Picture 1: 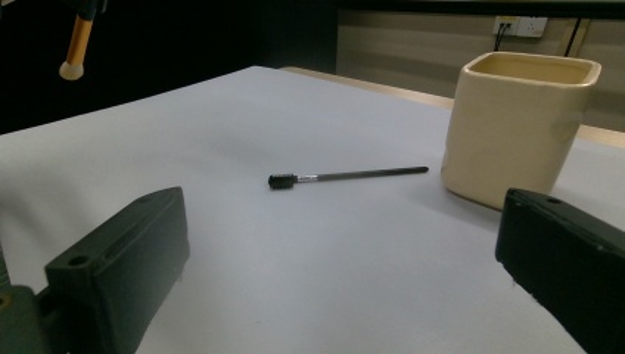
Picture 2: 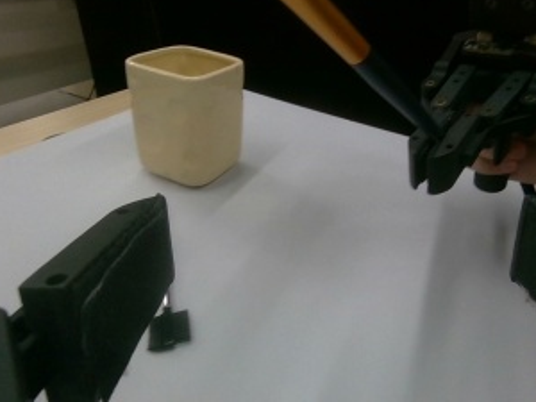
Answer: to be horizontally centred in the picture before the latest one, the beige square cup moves left.
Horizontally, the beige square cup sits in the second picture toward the left.
